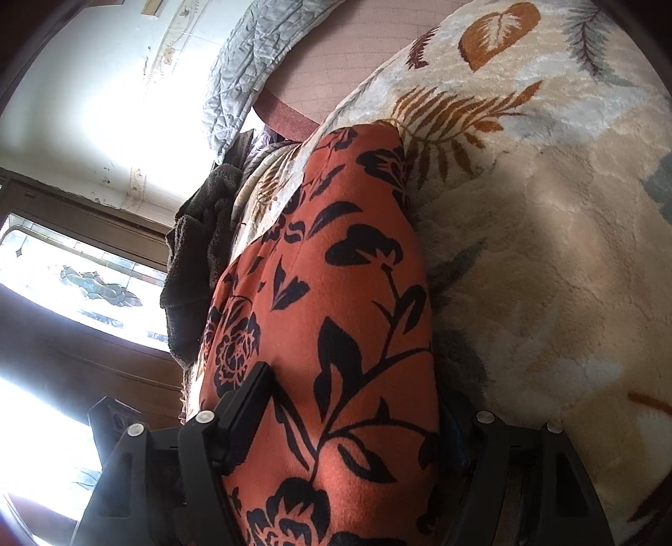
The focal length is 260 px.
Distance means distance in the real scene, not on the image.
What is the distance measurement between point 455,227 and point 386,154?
0.196 feet

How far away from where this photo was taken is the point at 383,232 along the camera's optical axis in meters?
0.105

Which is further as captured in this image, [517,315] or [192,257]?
[192,257]

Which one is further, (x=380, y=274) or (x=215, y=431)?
(x=380, y=274)

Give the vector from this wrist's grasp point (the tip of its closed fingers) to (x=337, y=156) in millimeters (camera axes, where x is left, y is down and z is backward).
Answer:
(3, -122, -13)

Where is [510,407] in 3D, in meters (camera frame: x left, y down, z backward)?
(-0.065, 0.042, -0.076)

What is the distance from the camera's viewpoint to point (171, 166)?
839 mm

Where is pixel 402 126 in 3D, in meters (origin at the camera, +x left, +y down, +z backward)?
(-0.056, -0.153, -0.192)

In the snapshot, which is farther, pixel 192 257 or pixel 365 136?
pixel 192 257

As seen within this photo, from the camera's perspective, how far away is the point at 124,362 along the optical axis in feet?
2.493

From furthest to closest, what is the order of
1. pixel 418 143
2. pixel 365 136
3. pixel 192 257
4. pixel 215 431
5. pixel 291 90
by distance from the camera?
pixel 192 257 > pixel 291 90 > pixel 418 143 > pixel 365 136 > pixel 215 431

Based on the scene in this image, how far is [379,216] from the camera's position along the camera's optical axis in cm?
10.9

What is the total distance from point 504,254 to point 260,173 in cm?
58.3

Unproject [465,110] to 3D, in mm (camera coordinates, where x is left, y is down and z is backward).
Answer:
(-90, -134, -134)

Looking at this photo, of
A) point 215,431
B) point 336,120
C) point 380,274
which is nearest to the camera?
point 215,431

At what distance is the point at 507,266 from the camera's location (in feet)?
0.312

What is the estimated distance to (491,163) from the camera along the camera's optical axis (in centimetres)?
11.1

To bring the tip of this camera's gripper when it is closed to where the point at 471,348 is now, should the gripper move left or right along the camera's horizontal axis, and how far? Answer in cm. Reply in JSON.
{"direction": "right", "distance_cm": 5.5}

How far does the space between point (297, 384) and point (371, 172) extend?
108mm

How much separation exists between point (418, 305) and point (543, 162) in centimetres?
9.9

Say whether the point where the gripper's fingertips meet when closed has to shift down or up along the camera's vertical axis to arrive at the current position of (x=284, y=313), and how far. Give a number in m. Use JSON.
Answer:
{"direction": "up", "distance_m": 0.029}

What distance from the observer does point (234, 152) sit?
62.3cm

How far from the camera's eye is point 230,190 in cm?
60.2

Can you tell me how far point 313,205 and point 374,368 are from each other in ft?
0.299

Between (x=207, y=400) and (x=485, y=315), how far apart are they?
0.218 meters

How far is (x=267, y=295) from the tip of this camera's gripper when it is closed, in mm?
69

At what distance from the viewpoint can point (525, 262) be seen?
0.088 meters
